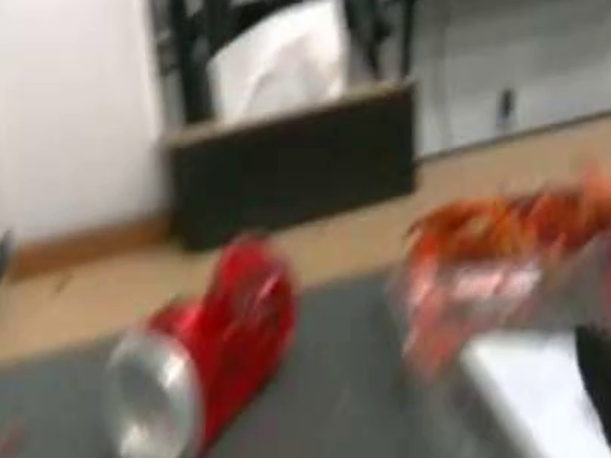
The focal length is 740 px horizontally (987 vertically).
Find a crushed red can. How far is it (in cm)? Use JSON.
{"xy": [183, 375], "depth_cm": 33.7}
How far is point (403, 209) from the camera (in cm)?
65.3
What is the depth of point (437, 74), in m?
2.79
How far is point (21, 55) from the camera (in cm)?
66.1
